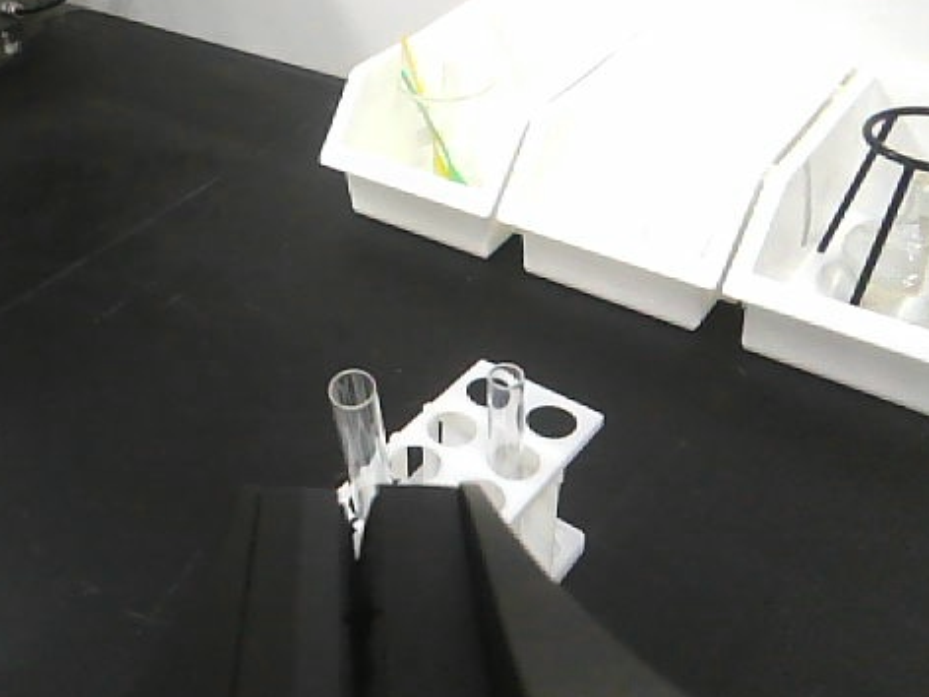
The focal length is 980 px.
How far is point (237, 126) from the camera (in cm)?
102.1
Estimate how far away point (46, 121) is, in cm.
104.2
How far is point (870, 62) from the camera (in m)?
0.713
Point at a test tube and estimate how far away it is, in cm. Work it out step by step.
Location: (504, 382)
Endpoints: (505, 363), (505, 475)
Size in the image = 475 - 363 = 112 px
Physical size ~ 4.9 cm
Depth = focal length * physical size / size in the image = 980 * 4.9 / 112 = 42.9 cm
